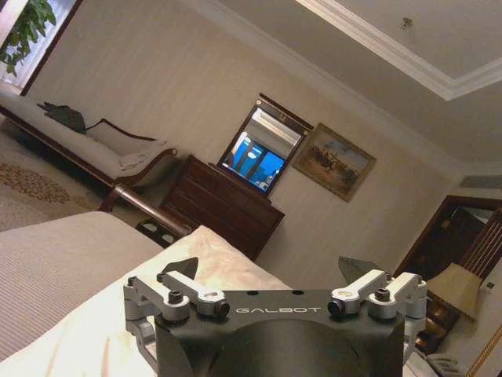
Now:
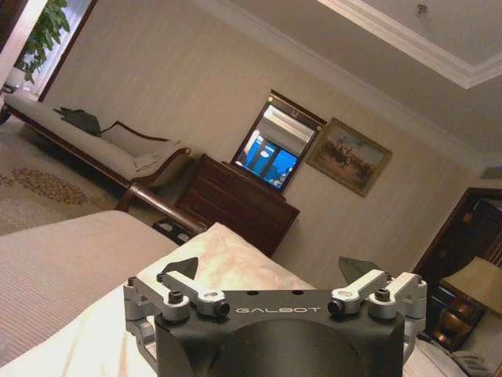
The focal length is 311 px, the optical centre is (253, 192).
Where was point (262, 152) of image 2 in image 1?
[249, 154]
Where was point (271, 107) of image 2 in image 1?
[259, 110]
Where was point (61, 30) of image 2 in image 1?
[47, 23]
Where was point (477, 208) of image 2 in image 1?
[455, 215]
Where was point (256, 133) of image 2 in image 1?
[244, 134]
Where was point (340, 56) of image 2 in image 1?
[328, 63]
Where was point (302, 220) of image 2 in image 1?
[287, 223]
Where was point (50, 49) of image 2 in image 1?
[35, 41]
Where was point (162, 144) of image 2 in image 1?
[149, 143]
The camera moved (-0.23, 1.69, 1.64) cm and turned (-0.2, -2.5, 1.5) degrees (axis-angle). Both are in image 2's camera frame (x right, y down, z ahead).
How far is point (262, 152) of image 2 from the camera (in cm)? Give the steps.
Match in image 1: (249, 154)
Lens distortion: small
Without the rotation = (249, 154) rotated by (0.2, 2.5, -1.5) degrees = (262, 153)
Parallax in y = 153 − 152 = 1 px, too small to triangulate
Estimated depth ≈ 353.9 cm
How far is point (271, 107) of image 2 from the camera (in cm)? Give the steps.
Match in image 1: (259, 110)
Lens distortion: small
Without the rotation = (259, 110) rotated by (0.2, 2.5, -1.5) degrees = (270, 108)
Parallax in x = 270 − 271 = -1 px, too small to triangulate
Estimated depth ≈ 350.8 cm
